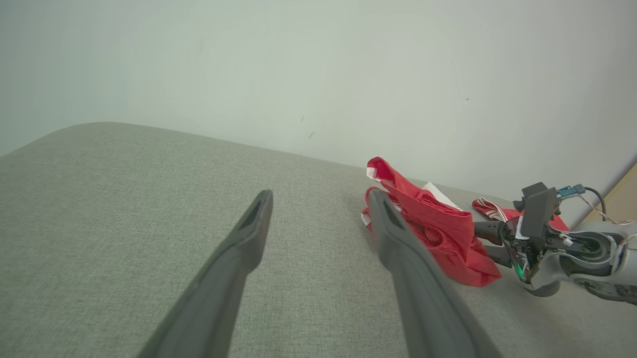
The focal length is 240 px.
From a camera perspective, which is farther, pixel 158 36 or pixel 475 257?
pixel 158 36

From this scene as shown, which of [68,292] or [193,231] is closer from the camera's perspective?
[68,292]

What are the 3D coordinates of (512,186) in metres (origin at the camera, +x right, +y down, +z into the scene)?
(0.636, -0.009, 0.775)

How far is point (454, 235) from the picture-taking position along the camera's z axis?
270 mm

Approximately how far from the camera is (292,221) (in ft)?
0.958

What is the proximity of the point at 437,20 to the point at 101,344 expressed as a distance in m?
0.684

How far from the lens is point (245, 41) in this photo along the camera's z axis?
44.9 centimetres

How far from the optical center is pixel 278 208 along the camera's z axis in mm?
303

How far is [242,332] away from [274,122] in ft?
1.485

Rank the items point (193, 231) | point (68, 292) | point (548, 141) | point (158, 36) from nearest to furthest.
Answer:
point (68, 292), point (193, 231), point (158, 36), point (548, 141)

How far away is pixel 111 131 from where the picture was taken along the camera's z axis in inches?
13.99

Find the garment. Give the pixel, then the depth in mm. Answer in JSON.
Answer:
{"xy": [437, 223], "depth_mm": 273}

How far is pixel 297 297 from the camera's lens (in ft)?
0.711

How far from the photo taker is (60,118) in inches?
18.19

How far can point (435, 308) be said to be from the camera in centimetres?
6.0

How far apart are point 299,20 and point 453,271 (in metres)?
0.487

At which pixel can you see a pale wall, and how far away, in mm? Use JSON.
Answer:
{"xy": [318, 74], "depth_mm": 508}

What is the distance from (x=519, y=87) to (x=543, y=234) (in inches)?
21.69

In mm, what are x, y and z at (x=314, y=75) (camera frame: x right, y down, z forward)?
(-12, -242, 506)
